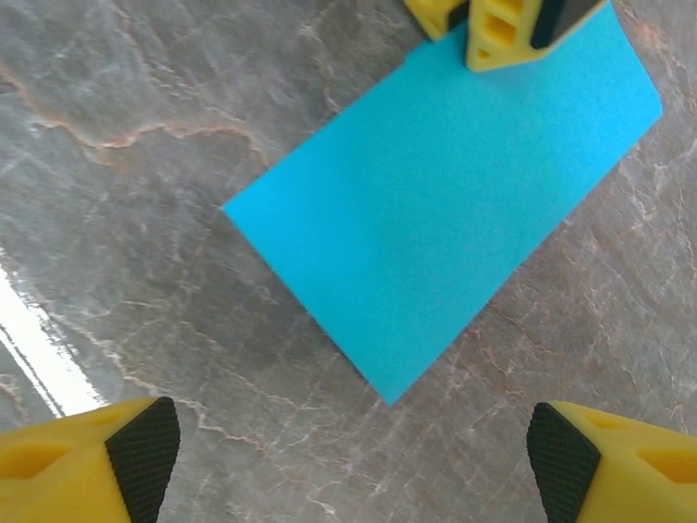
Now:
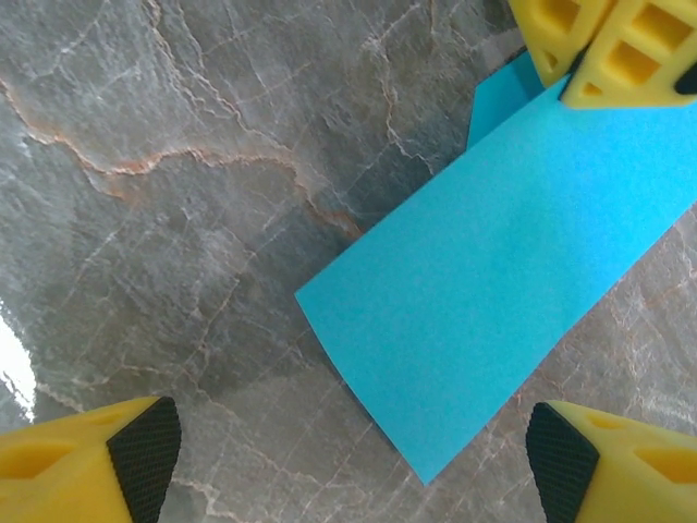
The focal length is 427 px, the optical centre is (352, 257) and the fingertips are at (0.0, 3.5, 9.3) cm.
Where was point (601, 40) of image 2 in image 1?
[474, 13]
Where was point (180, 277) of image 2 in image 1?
[161, 228]
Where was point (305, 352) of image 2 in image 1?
[272, 290]
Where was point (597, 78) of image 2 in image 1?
[483, 44]
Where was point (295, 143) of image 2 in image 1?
[247, 115]
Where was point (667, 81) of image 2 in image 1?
[524, 39]
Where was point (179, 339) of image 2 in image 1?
[164, 279]
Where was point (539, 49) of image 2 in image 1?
[425, 18]
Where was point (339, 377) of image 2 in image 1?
[303, 311]
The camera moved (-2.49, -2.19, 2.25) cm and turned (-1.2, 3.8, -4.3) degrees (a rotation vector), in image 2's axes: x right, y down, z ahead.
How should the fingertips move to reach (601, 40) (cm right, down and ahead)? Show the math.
Match in image 1: (474, 13)
Lens distortion: small
Corrected for the turn = (474, 13) rotated by (1.2, -3.8, 4.3) degrees = (463, 14)
Shift in x = 463 - 601 = -138 px
Pixels from centre = 463 - 352 = 111 px
Depth = (focal length × move right - pixels from centre × move ahead) / shift = (427 × (-2.49) - 111 × 2.25) / (-138) = (-1063.23 - 249.75) / (-138) = -1312.98 / (-138) = 9.5 cm
Right of the camera = (x - centre x) × depth / focal length = (601 - 352) × 9.5 / 427 = 5.5 cm
Down from the camera = (y - centre y) × depth / focal length = (40 - 257) × 9.5 / 427 = -4.8 cm
From the fingertips = (right, down, depth) - fingertips = (5.5, -4.8, 9.5) - (0.0, 3.5, 9.3) = (5.5, -8.3, 0.2) cm
If I closed now, would that point be between the fingertips? no
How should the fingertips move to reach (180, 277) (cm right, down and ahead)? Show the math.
Match in image 1: (161, 228)
Lens distortion: small
Corrected for the turn = (161, 228) rotated by (1.2, -3.8, 4.3) degrees = (129, 202)
Shift in y = 202 - 277 = -75 px
Pixels from centre = 202 - 257 = -55 px
Depth = (focal length × move down - pixels from centre × move ahead) / shift = (427 × (-2.19) - (-55) × 2.25) / (-75) = (-935.13 - (-123.75)) / (-75) = -811.38 / (-75) = 10.8 cm
Right of the camera = (x - centre x) × depth / focal length = (180 - 352) × 10.8 / 427 = -4.4 cm
Down from the camera = (y - centre y) × depth / focal length = (277 - 257) × 10.8 / 427 = 0.5 cm
From the fingertips = (right, down, depth) - fingertips = (-4.4, 0.5, 10.8) - (0.0, 3.5, 9.3) = (-4.4, -3.0, 1.5) cm
If I closed now, would that point be between the fingertips? no
